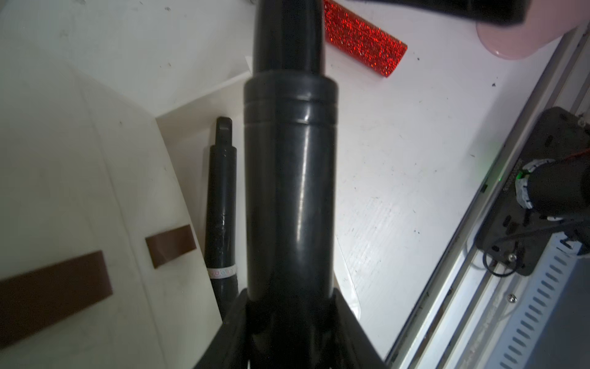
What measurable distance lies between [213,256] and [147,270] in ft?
0.360

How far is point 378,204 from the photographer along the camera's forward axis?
275 mm

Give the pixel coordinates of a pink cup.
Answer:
[510,39]

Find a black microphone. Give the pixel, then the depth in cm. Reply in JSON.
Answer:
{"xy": [289, 191], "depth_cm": 6.2}

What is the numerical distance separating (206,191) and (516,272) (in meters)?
0.409

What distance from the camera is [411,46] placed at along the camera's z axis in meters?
0.286

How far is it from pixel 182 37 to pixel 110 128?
0.234 metres

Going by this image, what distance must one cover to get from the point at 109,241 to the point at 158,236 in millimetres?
34

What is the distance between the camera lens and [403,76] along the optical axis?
284 mm

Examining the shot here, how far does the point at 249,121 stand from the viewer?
0.215 feet

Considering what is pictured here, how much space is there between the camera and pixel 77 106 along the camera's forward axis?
0.374 ft

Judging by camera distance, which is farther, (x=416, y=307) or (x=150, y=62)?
(x=150, y=62)

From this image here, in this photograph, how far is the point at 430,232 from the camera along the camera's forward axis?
0.893ft

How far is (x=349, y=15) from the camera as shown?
25.1cm

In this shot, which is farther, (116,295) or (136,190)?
(136,190)

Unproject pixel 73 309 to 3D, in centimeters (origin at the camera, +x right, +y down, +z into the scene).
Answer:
(-8.7, 4.8, 8.2)

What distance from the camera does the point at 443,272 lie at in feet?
0.883

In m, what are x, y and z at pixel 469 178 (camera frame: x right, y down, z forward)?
(0.237, -0.005, 0.275)

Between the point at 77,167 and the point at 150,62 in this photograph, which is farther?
the point at 150,62
